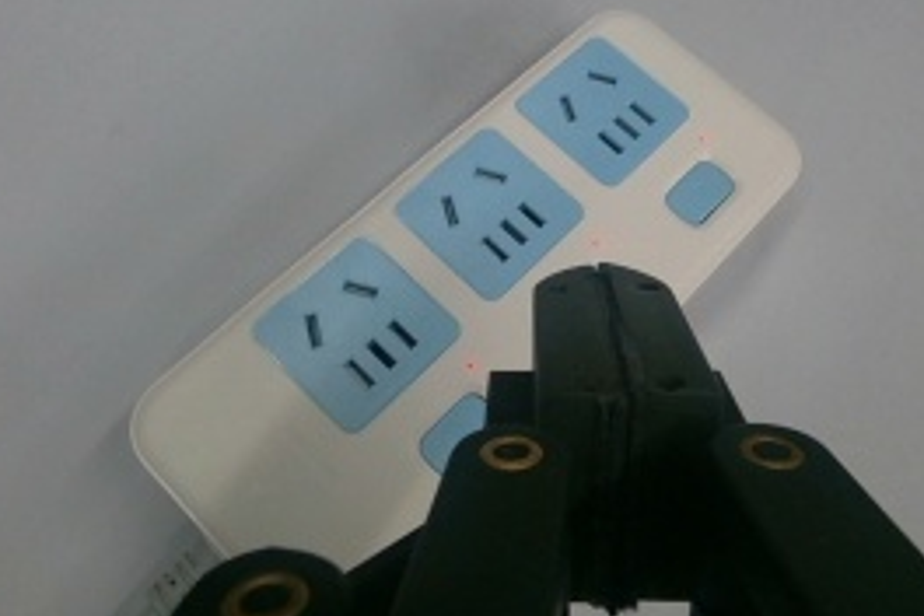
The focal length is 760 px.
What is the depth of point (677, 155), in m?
0.192
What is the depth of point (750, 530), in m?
0.063
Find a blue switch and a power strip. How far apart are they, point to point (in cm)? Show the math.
Blue switch: pixel (701, 190), depth ~ 19.0 cm
Power strip: pixel (621, 166), depth ~ 18.9 cm
Difference in the image plane ~ 2.1 cm
Depth difference = 19.0 - 18.9 = 0.1 cm
Straight-line distance = sqrt(difference in the image plane**2 + depth difference**2) = sqrt(2.1**2 + 0.1**2) = 2.1 cm
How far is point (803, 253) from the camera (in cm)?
21.9
